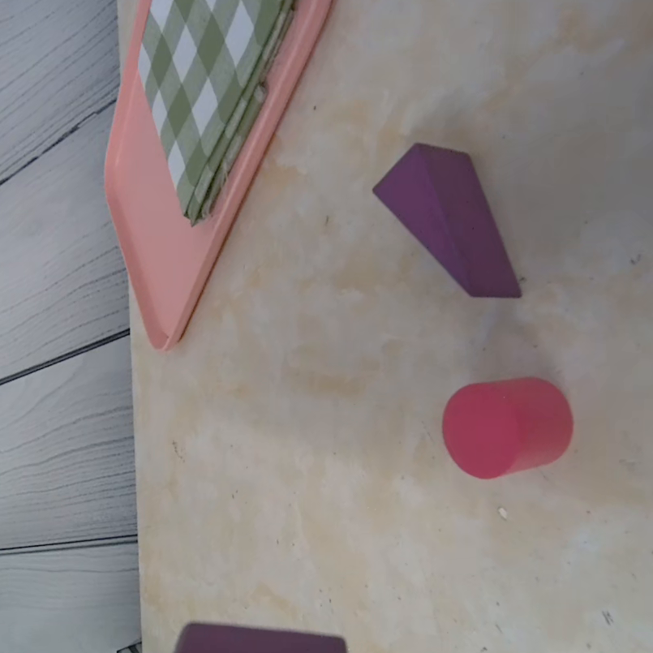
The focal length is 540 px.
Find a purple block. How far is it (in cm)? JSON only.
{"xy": [433, 195], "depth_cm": 18.9}
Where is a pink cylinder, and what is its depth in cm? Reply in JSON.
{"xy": [509, 418], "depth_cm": 17.2}
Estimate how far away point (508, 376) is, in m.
0.205
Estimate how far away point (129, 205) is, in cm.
52.6
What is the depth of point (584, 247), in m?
0.178
